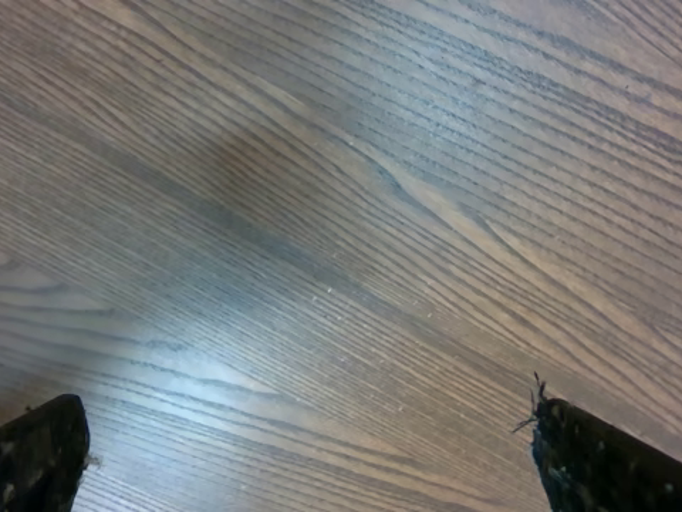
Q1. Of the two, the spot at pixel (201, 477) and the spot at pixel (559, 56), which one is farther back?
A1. The spot at pixel (201, 477)

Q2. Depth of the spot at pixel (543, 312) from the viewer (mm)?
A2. 298 mm

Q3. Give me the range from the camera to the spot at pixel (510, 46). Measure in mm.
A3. 249 mm

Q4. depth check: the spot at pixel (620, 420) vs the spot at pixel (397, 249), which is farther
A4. The spot at pixel (620, 420)

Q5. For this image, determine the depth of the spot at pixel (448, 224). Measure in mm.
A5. 276 mm

